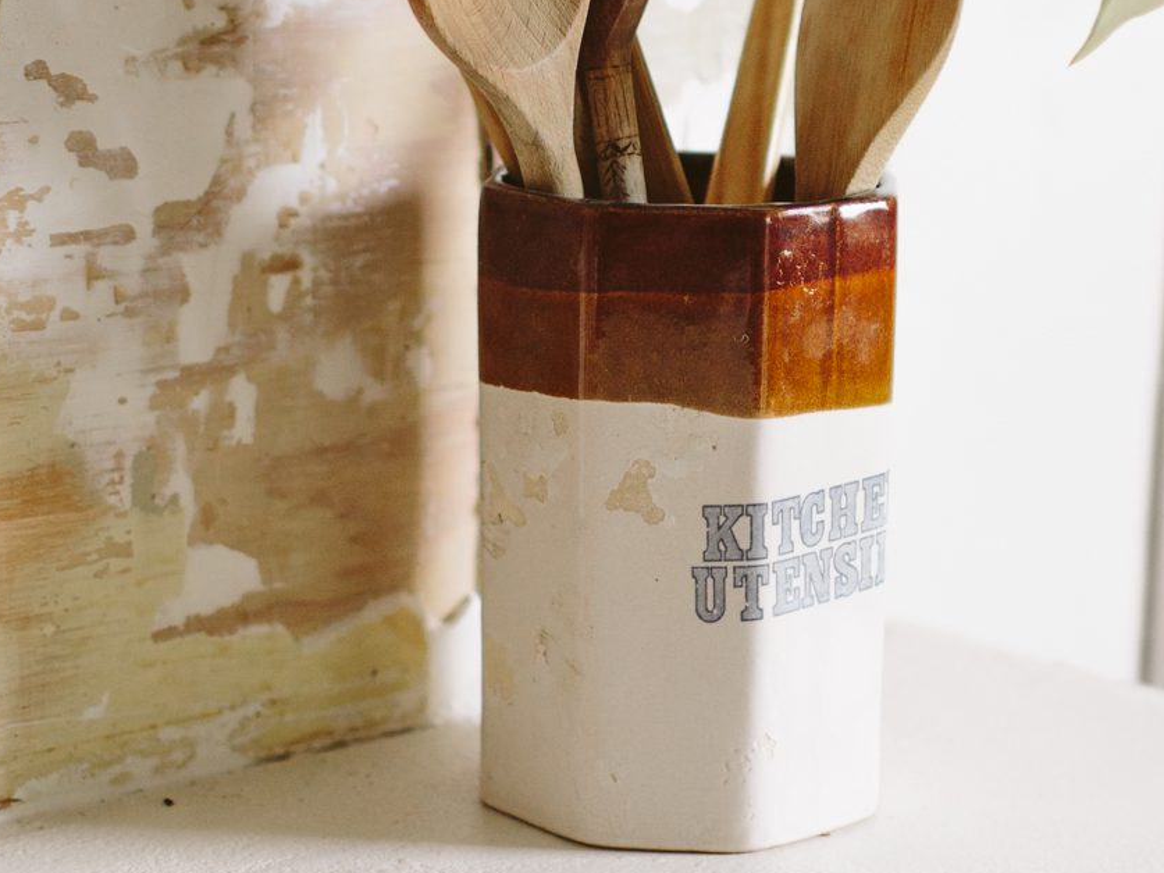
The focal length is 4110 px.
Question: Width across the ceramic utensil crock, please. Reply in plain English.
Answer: Width-wise, the ceramic utensil crock comes in at 9.6 cm.

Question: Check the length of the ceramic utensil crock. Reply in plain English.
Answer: The actual length of the ceramic utensil crock is close to 15.1 cm.

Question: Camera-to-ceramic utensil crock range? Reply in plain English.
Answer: The ceramic utensil crock appears at a camera distance of 97.4 cm.

